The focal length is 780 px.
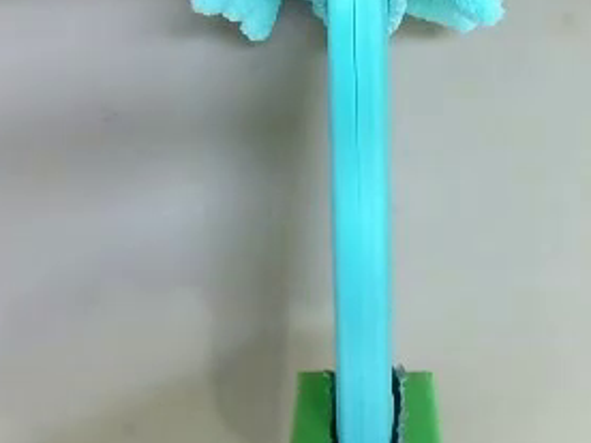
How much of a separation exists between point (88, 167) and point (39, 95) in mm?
21

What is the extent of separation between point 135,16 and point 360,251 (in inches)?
3.44

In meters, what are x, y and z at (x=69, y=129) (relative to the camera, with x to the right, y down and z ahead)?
(-0.053, -0.021, 0.177)

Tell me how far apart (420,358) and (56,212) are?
0.323 feet

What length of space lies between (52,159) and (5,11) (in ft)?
0.122

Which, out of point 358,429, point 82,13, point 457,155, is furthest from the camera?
point 457,155

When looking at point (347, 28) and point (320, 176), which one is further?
point (320, 176)

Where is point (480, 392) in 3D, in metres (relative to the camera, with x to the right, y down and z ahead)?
(0.050, 0.047, 0.203)

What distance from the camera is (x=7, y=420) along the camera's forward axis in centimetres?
17.7

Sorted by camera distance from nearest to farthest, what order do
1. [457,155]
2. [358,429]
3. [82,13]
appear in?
1. [358,429]
2. [82,13]
3. [457,155]

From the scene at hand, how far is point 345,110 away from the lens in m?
0.133

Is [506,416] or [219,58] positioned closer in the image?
[219,58]

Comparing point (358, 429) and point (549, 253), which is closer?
point (358, 429)

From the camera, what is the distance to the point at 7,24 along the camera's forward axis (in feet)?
0.563

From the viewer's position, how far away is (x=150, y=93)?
0.180 m

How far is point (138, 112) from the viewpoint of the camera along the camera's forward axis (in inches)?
7.08

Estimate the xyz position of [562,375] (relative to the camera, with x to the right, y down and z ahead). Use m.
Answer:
(0.075, 0.044, 0.209)

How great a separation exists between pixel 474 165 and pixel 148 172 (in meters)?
0.083

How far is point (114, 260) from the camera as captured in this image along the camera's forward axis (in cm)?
18.1

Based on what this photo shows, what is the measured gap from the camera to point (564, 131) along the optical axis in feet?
0.670

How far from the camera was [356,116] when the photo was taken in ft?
0.434

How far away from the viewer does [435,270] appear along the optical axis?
198mm
